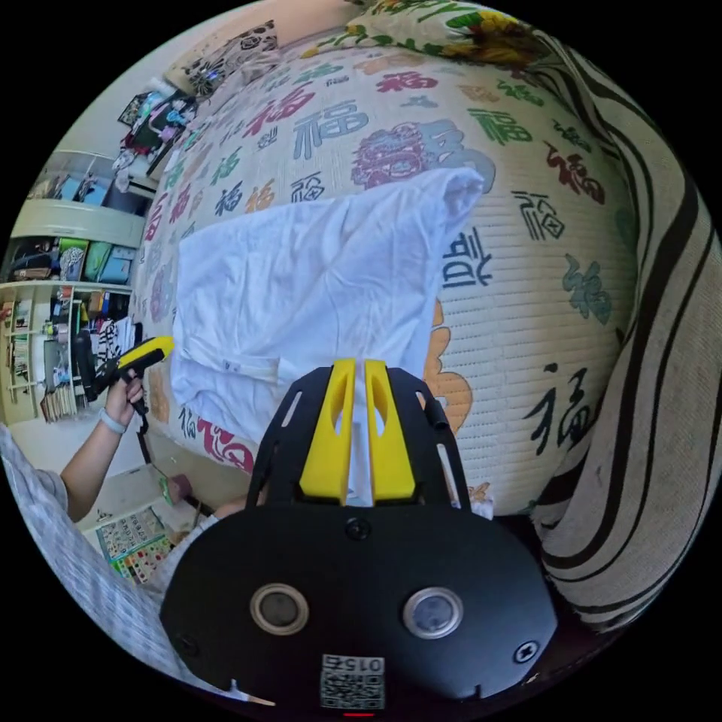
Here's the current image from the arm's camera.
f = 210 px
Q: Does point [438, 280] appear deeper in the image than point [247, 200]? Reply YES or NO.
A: NO.
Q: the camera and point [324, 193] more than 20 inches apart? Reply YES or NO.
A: NO.
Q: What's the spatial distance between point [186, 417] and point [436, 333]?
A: Roughly 22.0 inches.
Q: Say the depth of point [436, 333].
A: Roughly 8.5 inches.
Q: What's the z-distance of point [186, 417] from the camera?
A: Roughly 15.7 inches.
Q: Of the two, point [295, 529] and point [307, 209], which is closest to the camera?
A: Point [295, 529].
